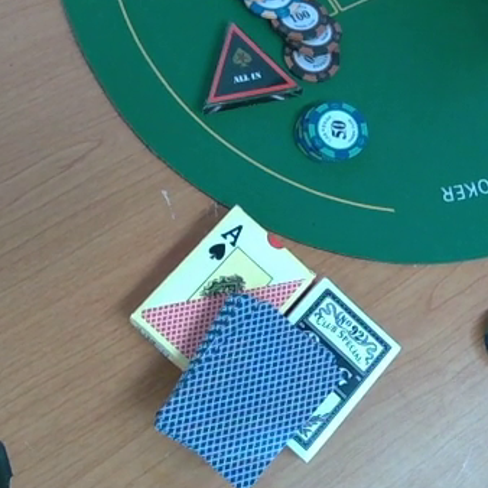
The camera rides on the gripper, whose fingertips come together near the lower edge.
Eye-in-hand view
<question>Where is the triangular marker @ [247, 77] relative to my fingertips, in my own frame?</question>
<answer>1.5 cm to the left, 3.4 cm up and 31.7 cm forward in the hand's frame.</answer>
